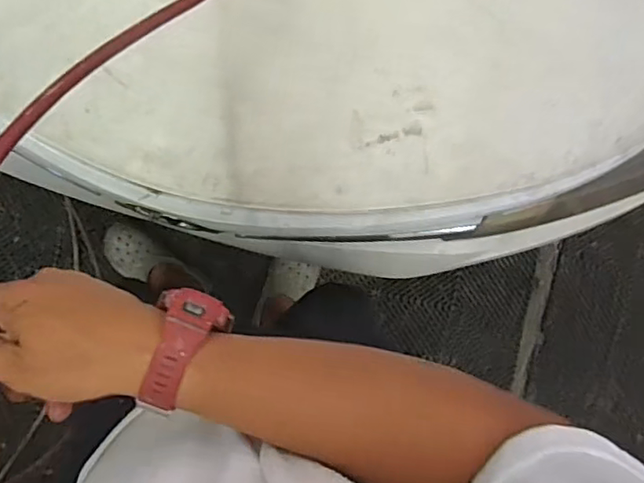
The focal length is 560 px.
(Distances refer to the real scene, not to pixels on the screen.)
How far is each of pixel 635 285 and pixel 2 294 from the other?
1.598 metres

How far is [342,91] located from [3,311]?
0.393 m

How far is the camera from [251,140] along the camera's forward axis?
63.0cm

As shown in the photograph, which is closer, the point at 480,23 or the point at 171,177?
the point at 480,23

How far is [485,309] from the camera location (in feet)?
4.925

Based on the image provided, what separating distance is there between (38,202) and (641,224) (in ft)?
4.997

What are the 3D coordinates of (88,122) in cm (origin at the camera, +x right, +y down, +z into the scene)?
(-27.1, -14.0, 62.7)

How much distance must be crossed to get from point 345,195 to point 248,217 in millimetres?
128

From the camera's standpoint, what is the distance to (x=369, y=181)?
65.7cm

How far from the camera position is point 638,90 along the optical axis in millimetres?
632

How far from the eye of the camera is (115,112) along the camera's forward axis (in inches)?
24.41

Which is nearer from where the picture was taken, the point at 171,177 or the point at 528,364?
the point at 171,177

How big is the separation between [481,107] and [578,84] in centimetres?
11.1

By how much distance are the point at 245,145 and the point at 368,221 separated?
190mm

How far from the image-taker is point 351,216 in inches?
27.85

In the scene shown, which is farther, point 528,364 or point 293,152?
point 528,364

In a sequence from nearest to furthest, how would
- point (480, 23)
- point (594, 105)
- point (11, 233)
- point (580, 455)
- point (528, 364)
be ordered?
point (580, 455) → point (480, 23) → point (594, 105) → point (11, 233) → point (528, 364)

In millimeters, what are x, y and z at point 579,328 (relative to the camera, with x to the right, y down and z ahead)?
(684, 220, 1550)

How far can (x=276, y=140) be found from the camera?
631 millimetres

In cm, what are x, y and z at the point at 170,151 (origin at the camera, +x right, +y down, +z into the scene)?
(-17.9, -10.8, 64.3)

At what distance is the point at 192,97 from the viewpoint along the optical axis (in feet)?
1.985

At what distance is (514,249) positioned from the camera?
872 millimetres

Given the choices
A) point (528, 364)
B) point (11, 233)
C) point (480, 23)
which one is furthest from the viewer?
point (528, 364)
